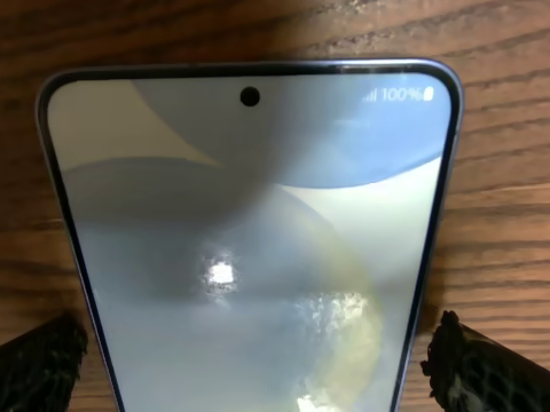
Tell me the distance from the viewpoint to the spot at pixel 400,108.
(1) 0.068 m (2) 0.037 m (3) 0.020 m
1
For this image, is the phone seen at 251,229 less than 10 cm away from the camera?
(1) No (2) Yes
2
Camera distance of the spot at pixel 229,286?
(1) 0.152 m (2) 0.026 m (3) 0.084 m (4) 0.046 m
3
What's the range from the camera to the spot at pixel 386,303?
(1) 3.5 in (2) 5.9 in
1
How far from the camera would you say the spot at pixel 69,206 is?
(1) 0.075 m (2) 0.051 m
1
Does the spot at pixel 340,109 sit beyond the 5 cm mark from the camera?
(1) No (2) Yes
2
